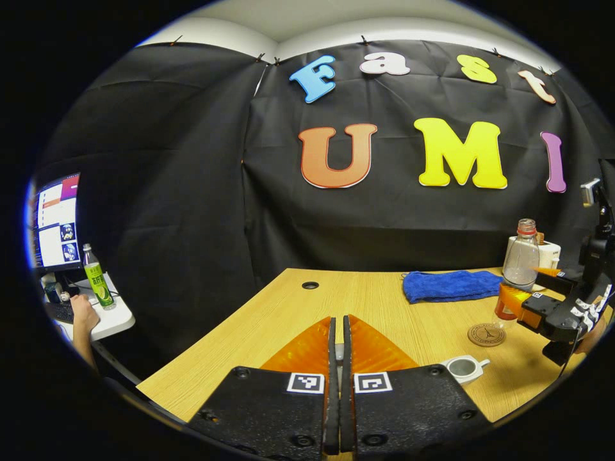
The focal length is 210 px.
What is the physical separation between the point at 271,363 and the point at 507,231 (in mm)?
795

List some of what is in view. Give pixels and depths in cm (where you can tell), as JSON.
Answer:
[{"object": "monitor", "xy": [56, 221]}, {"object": "small white teapot", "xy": [464, 368]}, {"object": "blue cloth", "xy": [451, 285], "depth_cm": 43.6}, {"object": "wooden table", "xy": [292, 314], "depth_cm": 43.7}, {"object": "teapot lid", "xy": [339, 352]}, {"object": "brown coaster", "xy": [487, 334], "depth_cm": 22.8}]

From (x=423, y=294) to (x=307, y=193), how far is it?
548 millimetres

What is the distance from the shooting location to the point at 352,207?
68.2 cm

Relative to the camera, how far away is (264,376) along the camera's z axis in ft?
0.216

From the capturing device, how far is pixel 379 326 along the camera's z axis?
36.0 cm

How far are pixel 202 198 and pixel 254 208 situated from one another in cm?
23.2

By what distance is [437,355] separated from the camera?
0.768 feet

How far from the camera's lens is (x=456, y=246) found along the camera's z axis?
0.549 meters

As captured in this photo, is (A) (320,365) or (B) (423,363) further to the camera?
(B) (423,363)

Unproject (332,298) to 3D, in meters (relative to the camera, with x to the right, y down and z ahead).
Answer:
(0.063, 0.203, 0.512)

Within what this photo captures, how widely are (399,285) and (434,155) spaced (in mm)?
507

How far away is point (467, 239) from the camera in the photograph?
526mm

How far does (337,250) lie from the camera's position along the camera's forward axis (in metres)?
0.729

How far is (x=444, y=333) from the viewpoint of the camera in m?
0.289

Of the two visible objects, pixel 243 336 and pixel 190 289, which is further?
pixel 190 289

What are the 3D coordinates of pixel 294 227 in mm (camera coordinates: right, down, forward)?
(-51, -13, 783)

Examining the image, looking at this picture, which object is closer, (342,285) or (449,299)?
(449,299)
